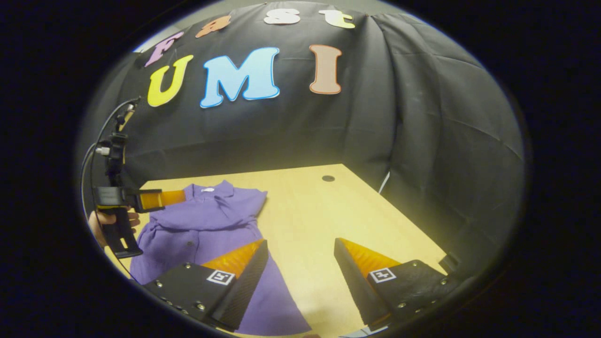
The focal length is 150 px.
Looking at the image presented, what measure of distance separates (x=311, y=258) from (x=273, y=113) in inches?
23.22

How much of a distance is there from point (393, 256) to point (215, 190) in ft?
2.007

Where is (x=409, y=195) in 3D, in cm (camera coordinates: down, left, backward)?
(12.3, -51.3, -57.2)

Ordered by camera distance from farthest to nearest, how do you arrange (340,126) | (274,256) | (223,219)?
(340,126) > (223,219) > (274,256)

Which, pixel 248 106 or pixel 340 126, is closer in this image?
pixel 248 106

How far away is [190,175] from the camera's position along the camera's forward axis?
1.995ft

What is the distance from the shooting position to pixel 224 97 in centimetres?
50.4

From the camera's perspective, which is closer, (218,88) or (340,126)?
(218,88)

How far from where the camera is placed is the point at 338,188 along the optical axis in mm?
532

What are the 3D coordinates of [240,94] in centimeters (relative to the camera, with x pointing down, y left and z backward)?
(-36.8, 25.2, -50.9)

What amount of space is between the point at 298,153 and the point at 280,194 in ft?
0.884

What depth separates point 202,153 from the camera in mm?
584

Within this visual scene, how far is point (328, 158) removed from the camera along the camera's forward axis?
0.735 meters

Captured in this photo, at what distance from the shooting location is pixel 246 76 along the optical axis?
47.3 cm

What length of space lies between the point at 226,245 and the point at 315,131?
604 millimetres

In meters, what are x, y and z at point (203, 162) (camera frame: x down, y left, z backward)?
(-0.056, 0.463, -0.602)

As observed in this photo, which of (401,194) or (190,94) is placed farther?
(401,194)

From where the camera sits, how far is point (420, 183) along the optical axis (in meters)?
0.512

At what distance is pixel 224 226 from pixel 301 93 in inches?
24.27

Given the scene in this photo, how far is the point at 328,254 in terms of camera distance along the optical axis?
0.274 meters

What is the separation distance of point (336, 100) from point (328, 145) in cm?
25.2

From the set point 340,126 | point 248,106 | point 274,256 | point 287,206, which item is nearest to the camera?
point 274,256

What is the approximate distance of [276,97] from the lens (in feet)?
1.785
